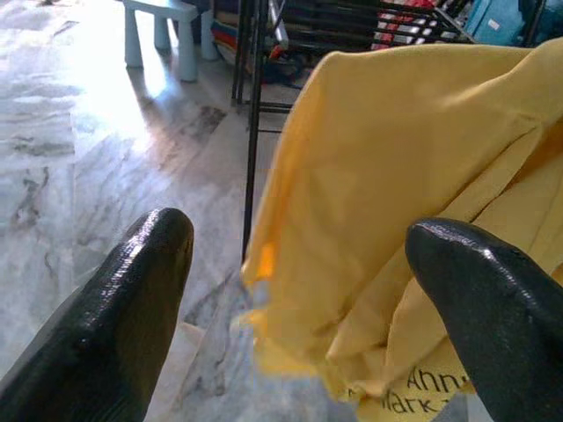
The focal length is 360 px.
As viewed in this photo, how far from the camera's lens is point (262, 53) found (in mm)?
648

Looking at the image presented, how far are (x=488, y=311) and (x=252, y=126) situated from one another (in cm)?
66.8

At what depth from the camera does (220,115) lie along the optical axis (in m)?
1.32

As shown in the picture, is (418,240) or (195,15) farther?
(195,15)

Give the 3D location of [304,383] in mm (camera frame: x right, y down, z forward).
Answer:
(42, 363, 741)

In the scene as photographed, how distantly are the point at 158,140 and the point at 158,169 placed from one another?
140 millimetres

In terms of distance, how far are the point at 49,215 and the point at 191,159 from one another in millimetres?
416

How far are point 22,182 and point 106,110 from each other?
1.285 feet

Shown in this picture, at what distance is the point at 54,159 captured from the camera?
1.04m

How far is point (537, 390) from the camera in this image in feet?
0.20

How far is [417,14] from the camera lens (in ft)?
3.42

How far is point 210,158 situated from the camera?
115.4cm

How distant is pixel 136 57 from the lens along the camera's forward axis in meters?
1.43

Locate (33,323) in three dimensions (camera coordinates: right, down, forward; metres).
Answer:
(-0.516, 0.237, 0.736)

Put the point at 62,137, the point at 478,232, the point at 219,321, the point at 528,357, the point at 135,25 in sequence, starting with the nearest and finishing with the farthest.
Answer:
1. the point at 528,357
2. the point at 478,232
3. the point at 219,321
4. the point at 62,137
5. the point at 135,25

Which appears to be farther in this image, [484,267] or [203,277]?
[203,277]

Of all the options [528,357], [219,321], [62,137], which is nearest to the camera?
[528,357]

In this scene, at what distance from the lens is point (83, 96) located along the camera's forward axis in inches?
49.96

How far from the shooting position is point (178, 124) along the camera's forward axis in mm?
1248

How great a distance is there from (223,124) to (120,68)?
522mm

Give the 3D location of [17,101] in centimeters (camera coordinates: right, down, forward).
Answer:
(-88.6, -35.4, 118.8)

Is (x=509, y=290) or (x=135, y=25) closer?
(x=509, y=290)
